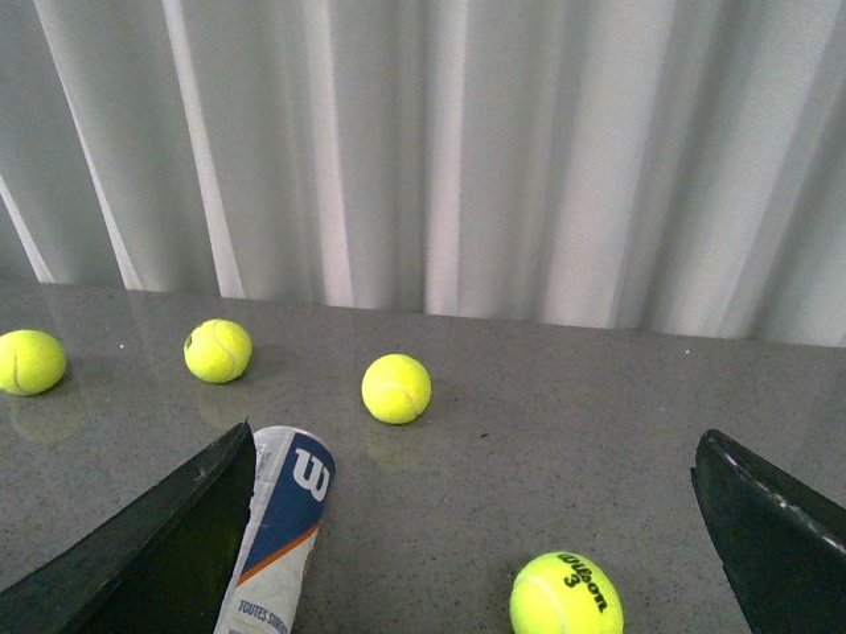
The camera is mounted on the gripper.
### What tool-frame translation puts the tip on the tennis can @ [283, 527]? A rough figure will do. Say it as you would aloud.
Left by ten centimetres, down by twenty-one centimetres and forward by fifteen centimetres.

